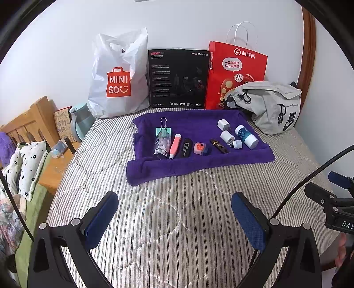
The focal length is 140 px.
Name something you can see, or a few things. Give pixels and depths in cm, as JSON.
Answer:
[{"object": "red paper bag", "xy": [237, 71], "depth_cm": 37.7}, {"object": "white charger", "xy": [223, 124], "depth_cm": 39.2}, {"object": "black headset box", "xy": [178, 77], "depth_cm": 42.8}, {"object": "dark gold-labelled box", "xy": [219, 146], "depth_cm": 34.2}, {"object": "purple towel", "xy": [195, 163], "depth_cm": 28.8}, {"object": "white roll", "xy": [227, 137], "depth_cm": 34.9}]

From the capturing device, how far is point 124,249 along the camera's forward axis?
0.183 m

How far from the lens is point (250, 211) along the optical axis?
7.5 cm

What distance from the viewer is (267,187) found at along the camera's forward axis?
0.266 metres

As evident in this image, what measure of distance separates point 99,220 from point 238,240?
0.770 ft

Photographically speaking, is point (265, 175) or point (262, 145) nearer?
point (265, 175)

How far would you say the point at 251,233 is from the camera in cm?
6.8

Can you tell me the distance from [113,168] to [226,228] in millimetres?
288

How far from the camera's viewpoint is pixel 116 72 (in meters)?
0.345

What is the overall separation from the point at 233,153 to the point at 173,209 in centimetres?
18.3

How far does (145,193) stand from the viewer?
269mm

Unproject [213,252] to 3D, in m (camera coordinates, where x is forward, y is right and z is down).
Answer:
(0.180, 0.067, 0.169)

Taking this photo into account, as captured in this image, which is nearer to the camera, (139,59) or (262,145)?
(262,145)

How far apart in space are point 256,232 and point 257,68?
21.28 inches

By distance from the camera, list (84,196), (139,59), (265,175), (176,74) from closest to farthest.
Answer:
(84,196), (265,175), (139,59), (176,74)

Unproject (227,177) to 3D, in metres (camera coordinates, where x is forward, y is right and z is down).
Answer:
(0.293, 0.122, 0.055)

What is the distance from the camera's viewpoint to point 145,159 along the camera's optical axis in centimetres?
27.9

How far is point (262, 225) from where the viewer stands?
6.0cm
